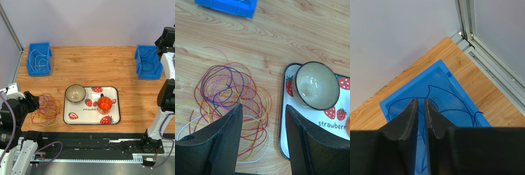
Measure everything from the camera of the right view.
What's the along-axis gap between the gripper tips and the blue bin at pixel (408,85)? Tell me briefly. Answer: 11.7 centimeters forward.
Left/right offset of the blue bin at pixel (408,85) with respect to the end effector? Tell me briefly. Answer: Looks like 2.5 centimeters left.
